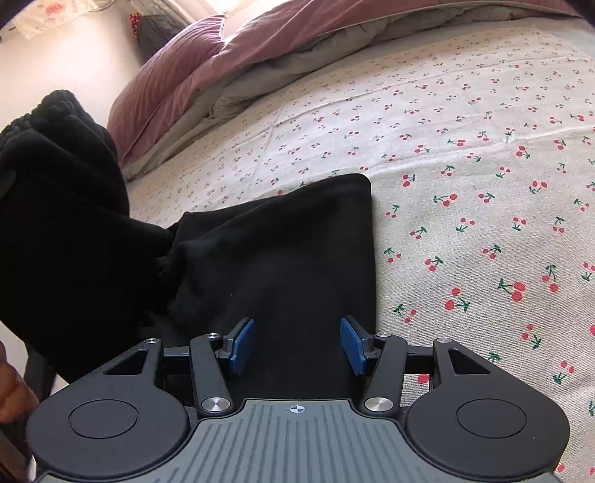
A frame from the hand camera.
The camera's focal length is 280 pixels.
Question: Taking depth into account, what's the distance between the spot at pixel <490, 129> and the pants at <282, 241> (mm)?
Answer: 212 millimetres

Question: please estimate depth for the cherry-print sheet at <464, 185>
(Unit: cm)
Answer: 17.2 centimetres

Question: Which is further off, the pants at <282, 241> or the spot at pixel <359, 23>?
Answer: the spot at pixel <359, 23>

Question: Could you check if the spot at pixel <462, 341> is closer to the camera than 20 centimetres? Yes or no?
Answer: yes

